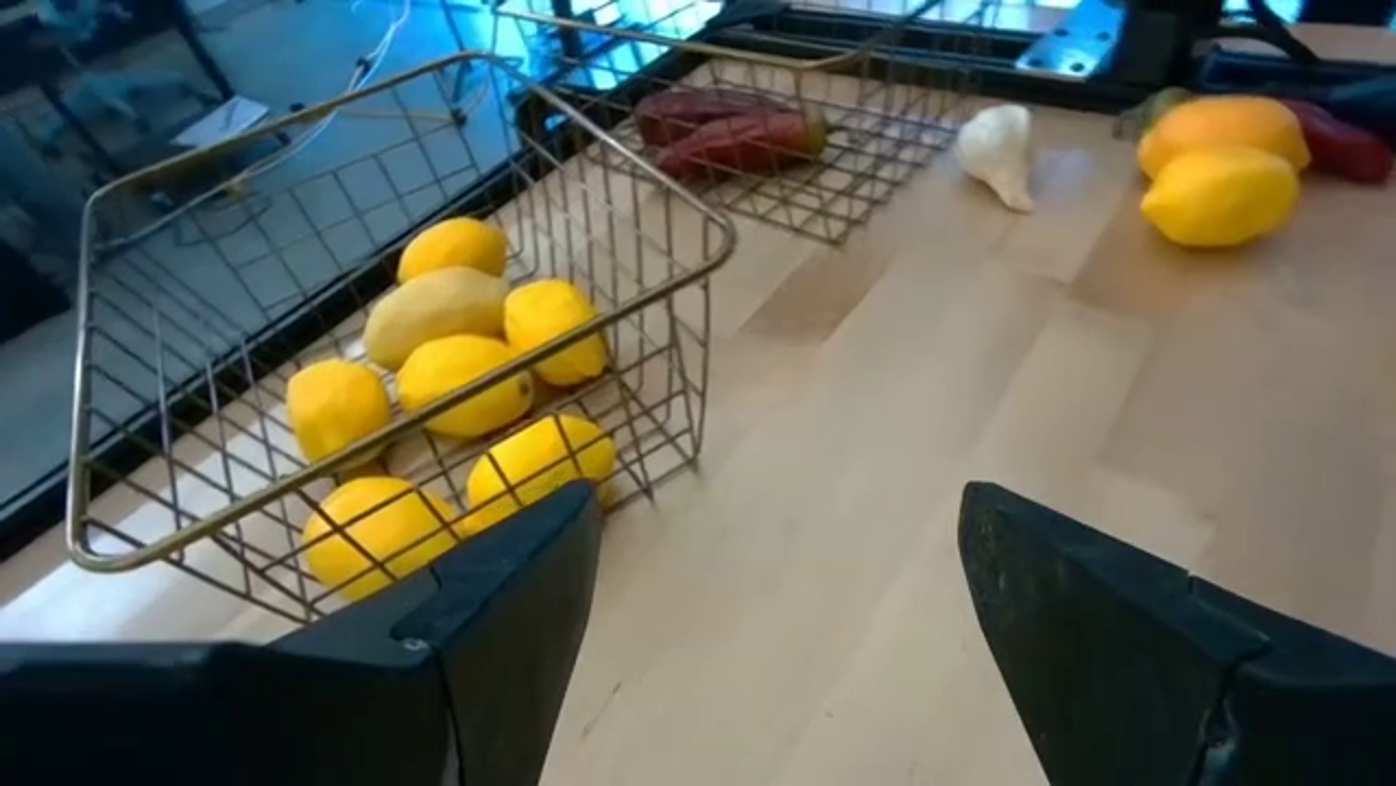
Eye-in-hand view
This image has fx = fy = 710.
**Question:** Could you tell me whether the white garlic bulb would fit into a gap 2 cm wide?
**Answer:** nope

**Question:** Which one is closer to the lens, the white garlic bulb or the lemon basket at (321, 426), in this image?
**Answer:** the lemon basket

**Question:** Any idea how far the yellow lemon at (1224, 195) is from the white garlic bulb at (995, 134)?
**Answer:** 12.9 cm

